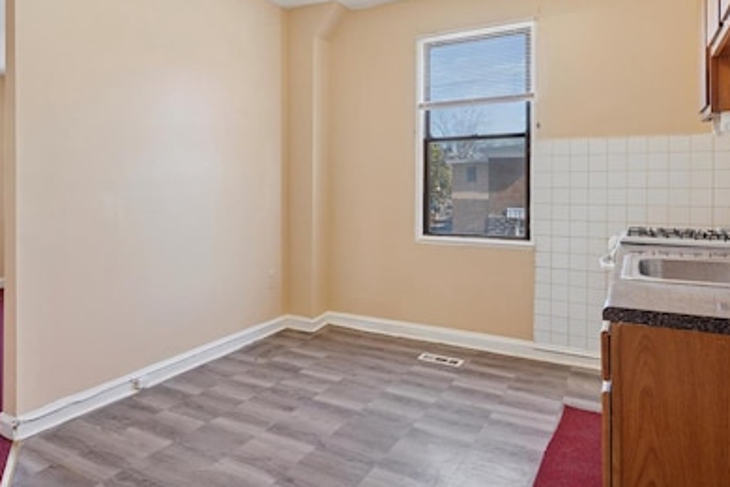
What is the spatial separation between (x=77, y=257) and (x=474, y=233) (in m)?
2.82

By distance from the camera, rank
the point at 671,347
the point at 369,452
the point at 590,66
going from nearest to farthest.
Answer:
the point at 671,347 < the point at 369,452 < the point at 590,66

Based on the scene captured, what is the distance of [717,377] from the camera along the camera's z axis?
1.41 m

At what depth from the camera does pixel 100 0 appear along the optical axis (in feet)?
9.13

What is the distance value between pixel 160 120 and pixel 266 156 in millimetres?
1171

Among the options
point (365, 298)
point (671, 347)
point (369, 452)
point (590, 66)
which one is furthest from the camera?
point (365, 298)

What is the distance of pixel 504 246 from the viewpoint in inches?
160

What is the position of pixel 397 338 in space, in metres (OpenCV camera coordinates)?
(0.25, 0.75, 4.44)

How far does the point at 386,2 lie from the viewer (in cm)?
425

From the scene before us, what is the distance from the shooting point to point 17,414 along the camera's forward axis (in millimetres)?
2596

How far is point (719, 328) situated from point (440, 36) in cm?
331

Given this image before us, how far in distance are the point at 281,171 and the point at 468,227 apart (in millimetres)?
1653

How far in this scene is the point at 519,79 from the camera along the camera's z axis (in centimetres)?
393

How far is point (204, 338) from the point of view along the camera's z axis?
12.5ft

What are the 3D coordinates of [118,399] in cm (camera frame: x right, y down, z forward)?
(-146, 91, 311)

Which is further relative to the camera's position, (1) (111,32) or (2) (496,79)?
(2) (496,79)

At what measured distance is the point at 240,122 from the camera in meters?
3.99

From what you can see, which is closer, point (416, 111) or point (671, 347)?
point (671, 347)

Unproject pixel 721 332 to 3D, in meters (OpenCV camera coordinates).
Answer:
(0.87, 0.21, 1.40)

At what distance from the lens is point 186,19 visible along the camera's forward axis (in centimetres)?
340

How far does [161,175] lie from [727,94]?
10.0 ft

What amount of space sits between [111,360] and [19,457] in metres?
0.71
